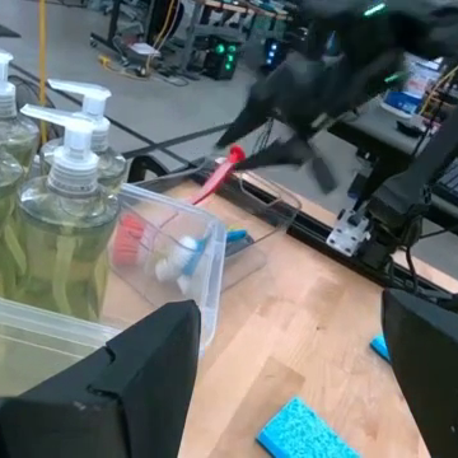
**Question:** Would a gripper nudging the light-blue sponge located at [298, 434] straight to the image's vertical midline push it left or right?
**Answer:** left

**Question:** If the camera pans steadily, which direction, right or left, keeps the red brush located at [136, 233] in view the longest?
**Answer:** left

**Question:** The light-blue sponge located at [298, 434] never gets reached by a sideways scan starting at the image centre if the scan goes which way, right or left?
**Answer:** left

